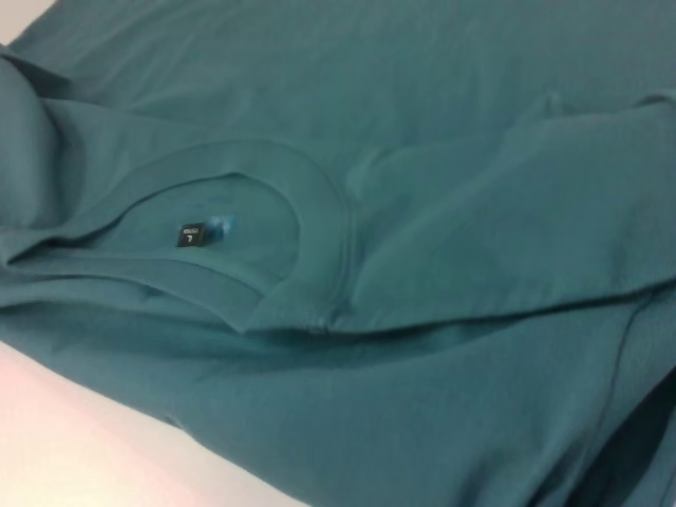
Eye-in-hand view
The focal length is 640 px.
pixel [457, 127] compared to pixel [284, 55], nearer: pixel [457, 127]
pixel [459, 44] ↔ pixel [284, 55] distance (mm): 112
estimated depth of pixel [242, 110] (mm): 380
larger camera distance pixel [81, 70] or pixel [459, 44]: pixel [81, 70]
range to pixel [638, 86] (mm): 292
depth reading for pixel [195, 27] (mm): 460
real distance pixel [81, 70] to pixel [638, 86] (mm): 376
